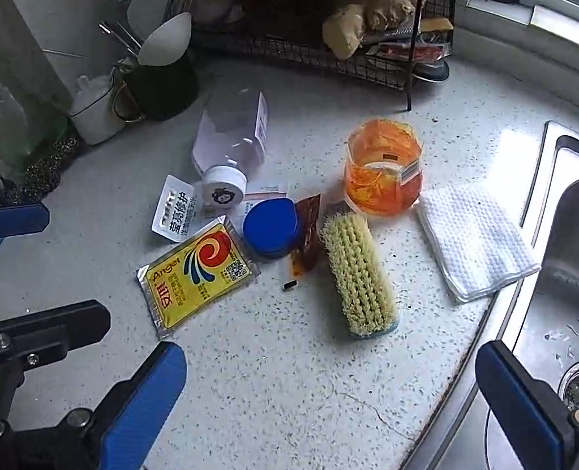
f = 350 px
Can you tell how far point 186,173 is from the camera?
~0.351 m.
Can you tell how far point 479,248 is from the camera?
~0.233 m.
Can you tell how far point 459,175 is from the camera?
~0.279 m.
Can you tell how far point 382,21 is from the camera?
~0.296 m.
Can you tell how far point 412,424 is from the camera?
~0.189 m.
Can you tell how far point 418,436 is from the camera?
~0.184 m.
